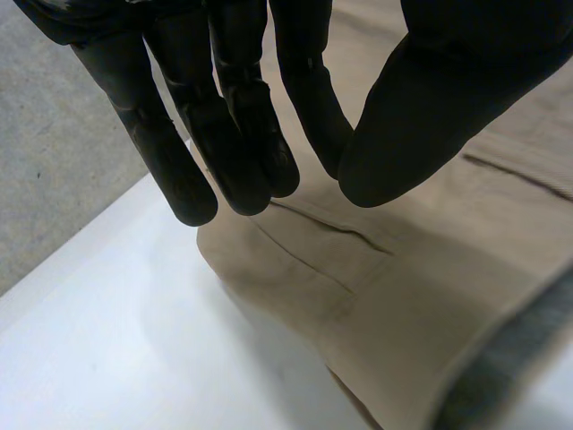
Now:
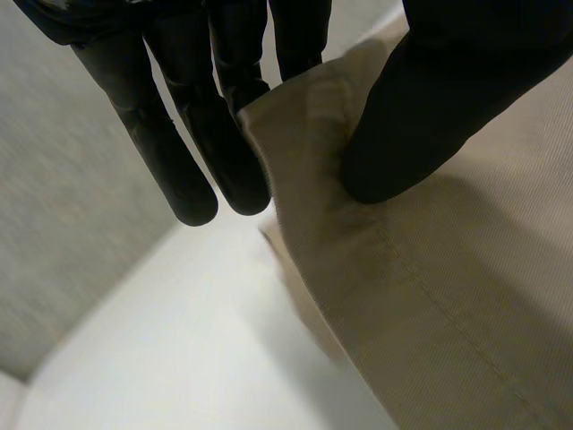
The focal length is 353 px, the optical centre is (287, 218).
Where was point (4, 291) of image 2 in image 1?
out of view
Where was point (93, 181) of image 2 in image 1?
out of view
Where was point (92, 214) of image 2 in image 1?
out of view
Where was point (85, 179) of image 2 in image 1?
out of view
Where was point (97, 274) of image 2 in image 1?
out of view
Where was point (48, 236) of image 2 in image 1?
out of view
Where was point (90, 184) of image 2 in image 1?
out of view
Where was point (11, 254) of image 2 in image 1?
out of view
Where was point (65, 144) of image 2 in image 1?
out of view
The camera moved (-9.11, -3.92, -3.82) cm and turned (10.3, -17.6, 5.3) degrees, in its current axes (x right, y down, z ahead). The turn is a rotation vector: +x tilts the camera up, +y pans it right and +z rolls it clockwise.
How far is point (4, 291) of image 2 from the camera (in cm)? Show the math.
Match in image 1: out of view, so can't triangulate
Estimated depth ≈ 54.5 cm
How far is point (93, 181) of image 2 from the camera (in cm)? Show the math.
Match in image 1: out of view, so can't triangulate
Estimated depth ≈ 57.6 cm
